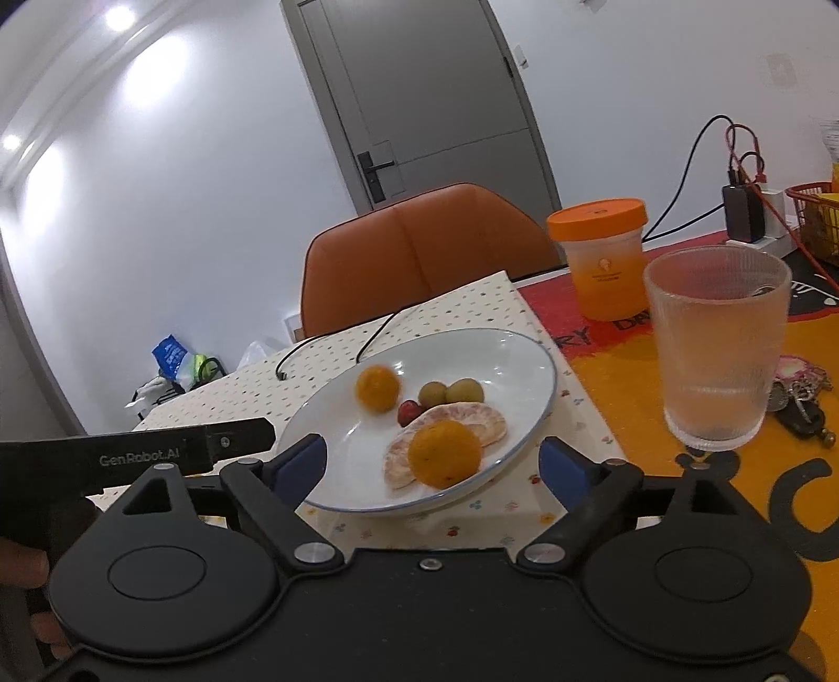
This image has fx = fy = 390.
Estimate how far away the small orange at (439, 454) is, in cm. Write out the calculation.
Real span ≈ 4.2 cm
Edges: (410, 469), (477, 437)
Span in pixels = sqrt((477 - 410)^2 + (469 - 437)^2) = 74 px
Distance from the camera = focal length * real span / span in pixels = 390 * 4.2 / 74 = 22.1 cm
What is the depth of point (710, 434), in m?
0.17
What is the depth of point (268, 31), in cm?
125.6
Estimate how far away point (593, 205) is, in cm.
35.5
